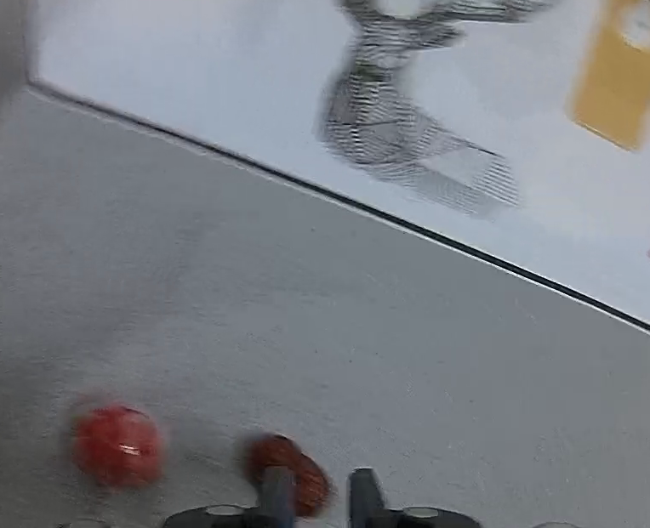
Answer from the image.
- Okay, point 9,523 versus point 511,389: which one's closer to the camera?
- Point 9,523
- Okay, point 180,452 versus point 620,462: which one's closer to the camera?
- Point 180,452
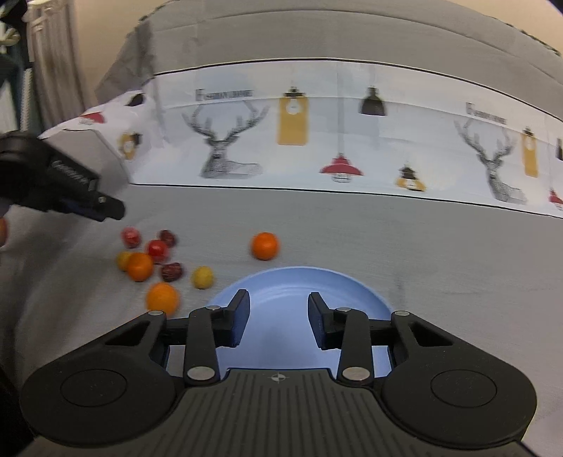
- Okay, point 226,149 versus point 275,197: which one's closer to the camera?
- Point 275,197
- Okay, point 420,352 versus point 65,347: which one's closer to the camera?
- Point 420,352
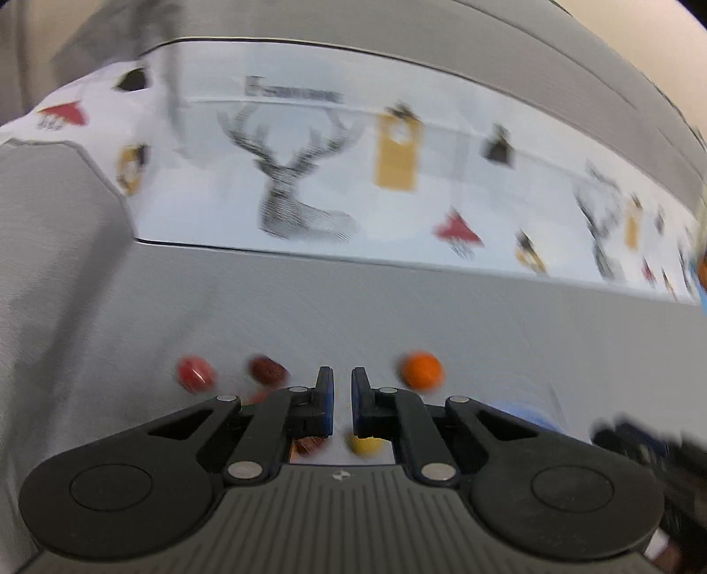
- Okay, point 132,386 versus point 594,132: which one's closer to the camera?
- Point 132,386
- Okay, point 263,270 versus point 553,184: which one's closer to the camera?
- Point 263,270
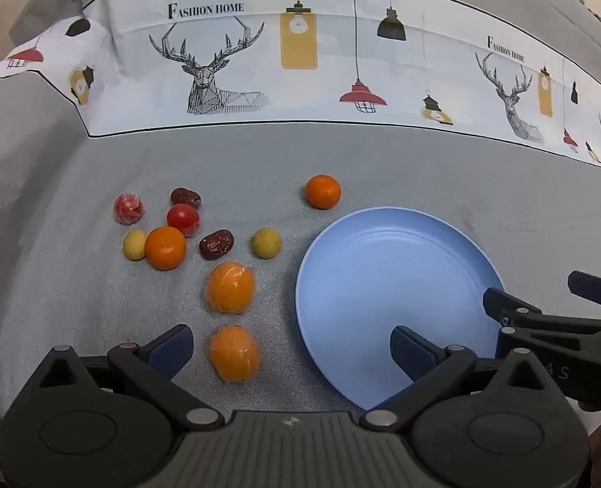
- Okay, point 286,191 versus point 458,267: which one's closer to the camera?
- Point 458,267
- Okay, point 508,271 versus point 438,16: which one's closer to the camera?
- Point 508,271
